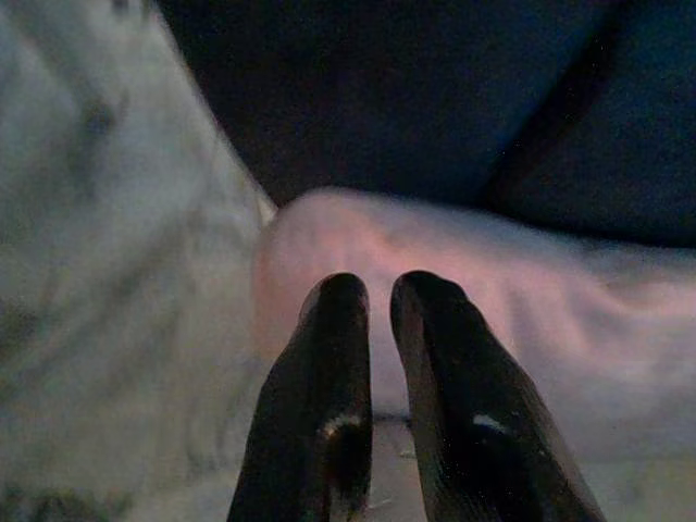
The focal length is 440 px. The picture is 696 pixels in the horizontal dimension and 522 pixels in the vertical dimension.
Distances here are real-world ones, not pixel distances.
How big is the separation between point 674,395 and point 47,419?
561 mm

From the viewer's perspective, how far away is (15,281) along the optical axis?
51.0 cm

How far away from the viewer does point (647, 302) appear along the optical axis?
22.7 centimetres

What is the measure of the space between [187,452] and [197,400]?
5.5cm

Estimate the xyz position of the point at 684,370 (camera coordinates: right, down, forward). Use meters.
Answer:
(0.179, 0.059, 0.231)

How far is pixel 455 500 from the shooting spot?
61 millimetres

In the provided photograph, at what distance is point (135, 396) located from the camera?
48.6cm

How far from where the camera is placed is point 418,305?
0.08 meters

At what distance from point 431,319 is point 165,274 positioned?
0.51m

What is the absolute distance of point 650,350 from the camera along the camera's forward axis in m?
0.23

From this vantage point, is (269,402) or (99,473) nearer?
(269,402)

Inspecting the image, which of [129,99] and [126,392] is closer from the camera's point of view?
[126,392]

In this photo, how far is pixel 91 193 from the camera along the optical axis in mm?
557

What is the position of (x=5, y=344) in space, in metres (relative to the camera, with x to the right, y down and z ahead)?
(-0.383, 0.095, 0.487)

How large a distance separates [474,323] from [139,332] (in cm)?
51.0

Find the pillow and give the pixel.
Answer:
(489, 283)

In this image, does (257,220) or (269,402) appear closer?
(269,402)

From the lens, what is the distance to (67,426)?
46.6 centimetres
